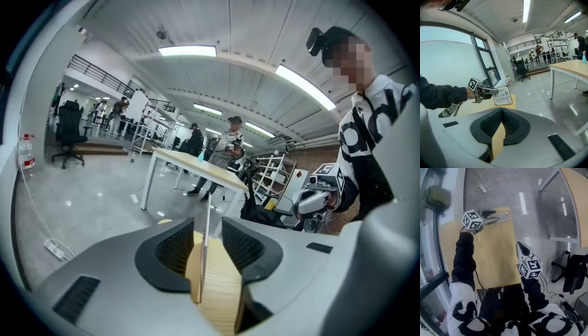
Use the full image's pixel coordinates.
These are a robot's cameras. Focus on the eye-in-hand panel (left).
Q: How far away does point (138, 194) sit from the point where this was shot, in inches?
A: 49 in
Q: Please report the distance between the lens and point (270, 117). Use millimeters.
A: 2695 mm
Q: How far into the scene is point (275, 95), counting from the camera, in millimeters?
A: 1748 mm
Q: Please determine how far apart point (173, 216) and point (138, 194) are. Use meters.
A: 0.61 m
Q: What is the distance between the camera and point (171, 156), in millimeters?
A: 891 mm
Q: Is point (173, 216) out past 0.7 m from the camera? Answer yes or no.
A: Yes
